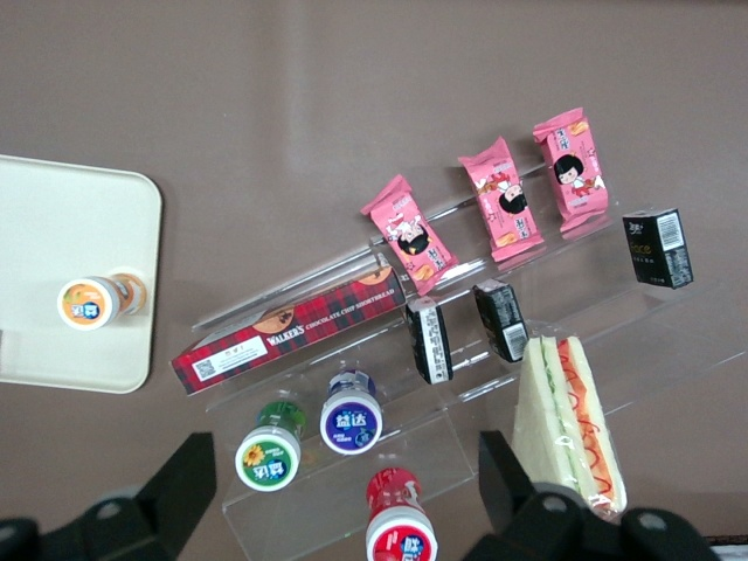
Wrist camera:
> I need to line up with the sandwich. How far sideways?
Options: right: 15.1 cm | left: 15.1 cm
right: 15.1 cm
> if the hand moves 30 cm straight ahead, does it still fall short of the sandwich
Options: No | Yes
No
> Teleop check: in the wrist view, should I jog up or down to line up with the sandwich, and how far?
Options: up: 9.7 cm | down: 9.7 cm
down: 9.7 cm
